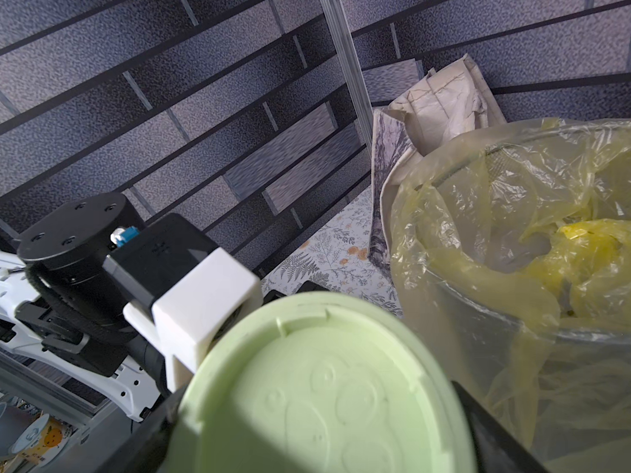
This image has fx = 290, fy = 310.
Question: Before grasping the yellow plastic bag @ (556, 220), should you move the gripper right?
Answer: yes

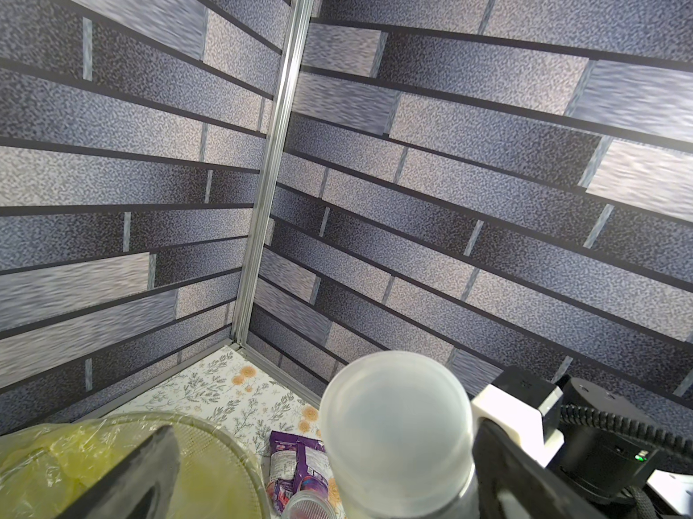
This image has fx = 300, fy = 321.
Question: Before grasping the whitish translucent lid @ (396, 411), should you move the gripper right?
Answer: yes

